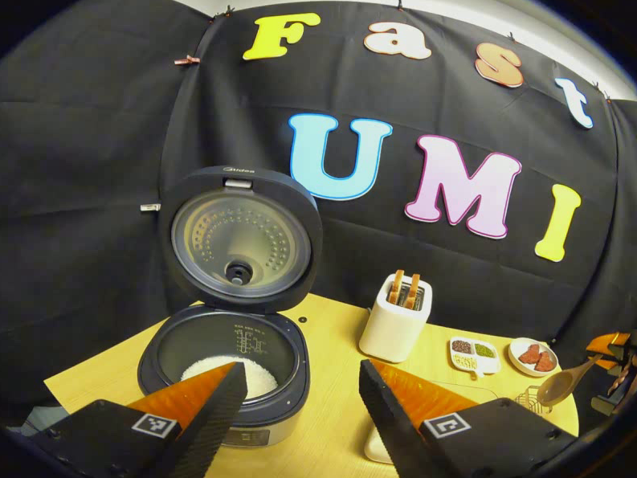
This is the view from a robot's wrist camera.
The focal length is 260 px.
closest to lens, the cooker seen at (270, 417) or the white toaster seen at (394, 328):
cooker
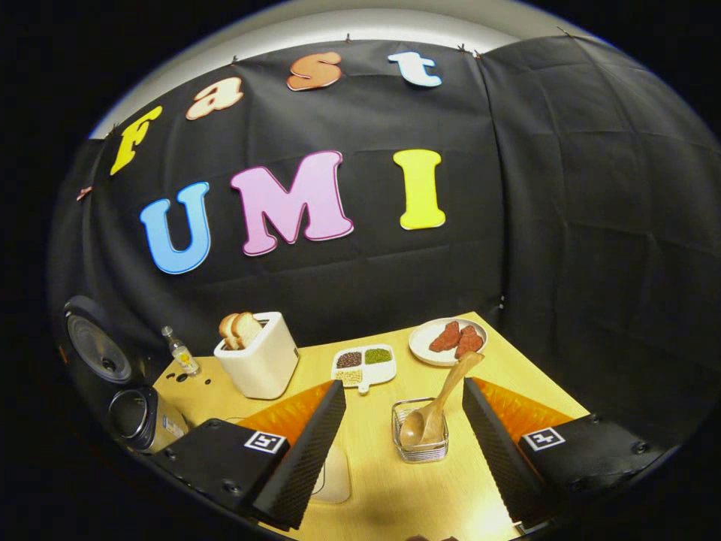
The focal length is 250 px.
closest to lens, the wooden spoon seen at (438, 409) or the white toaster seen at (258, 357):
wooden spoon
